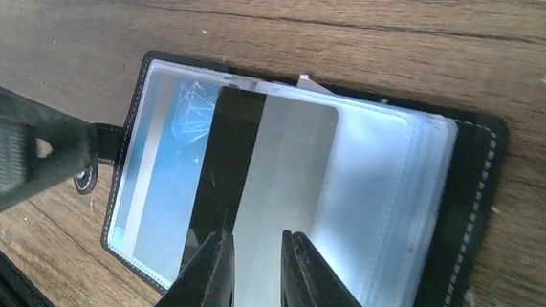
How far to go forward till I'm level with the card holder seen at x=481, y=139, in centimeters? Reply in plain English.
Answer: The forward distance from the fingertips along the gripper's axis to the card holder seen at x=481, y=139 is 1.9 centimeters.
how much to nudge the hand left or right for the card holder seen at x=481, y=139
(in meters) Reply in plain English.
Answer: Measured sideways from the fingers, the position of the card holder seen at x=481, y=139 is 0.062 meters right.
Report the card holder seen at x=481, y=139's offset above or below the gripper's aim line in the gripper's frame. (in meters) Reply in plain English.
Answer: The up/down move of the end effector in its own frame that lines it up with the card holder seen at x=481, y=139 is 0.024 meters up.
